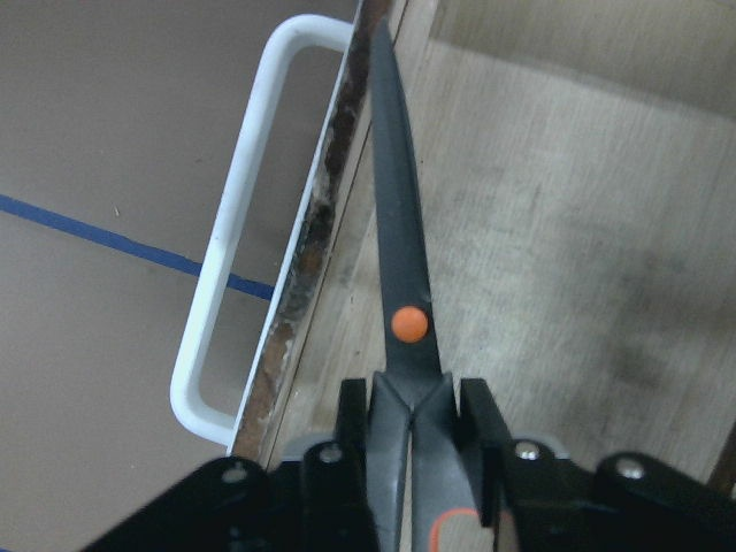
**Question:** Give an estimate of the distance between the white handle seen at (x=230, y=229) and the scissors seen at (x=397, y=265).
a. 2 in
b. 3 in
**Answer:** b

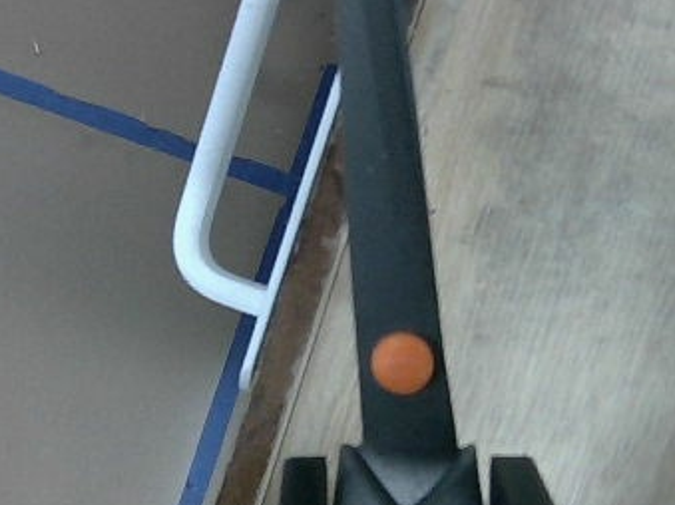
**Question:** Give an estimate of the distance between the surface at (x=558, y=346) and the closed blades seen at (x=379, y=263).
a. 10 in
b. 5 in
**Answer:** b

